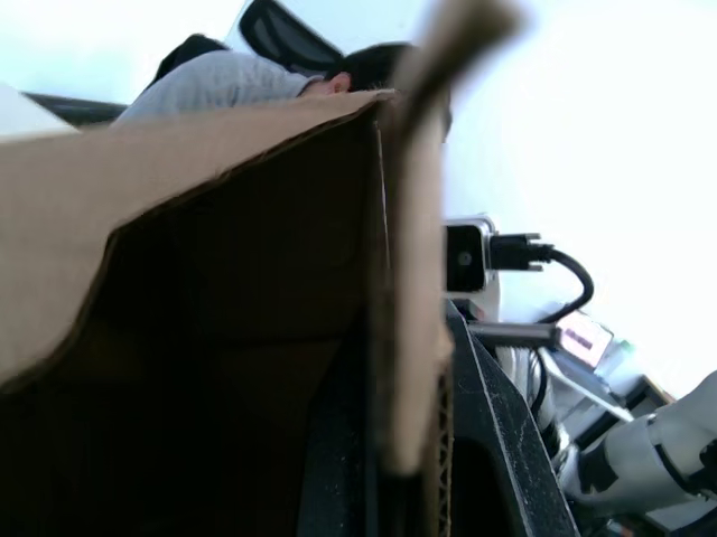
The spot at pixel <474, 405> and the spot at pixel <602, 454>: which is further from the camera?
Answer:
the spot at pixel <602, 454>
Which has the larger depth value, the spot at pixel <641, 483> or the spot at pixel <521, 462>?
Answer:
the spot at pixel <641, 483>
Find the distance between the spot at pixel <445, 101> and the camera.
Answer:
roughly 0.071 meters
Could you work out the distance between the spot at pixel <474, 405> and the spot at pixel <521, 462>?
Answer:
roughly 0.010 meters
Nearer to camera: the spot at pixel <664, 479>, or the spot at pixel <533, 458>?
Answer:
the spot at pixel <533, 458>
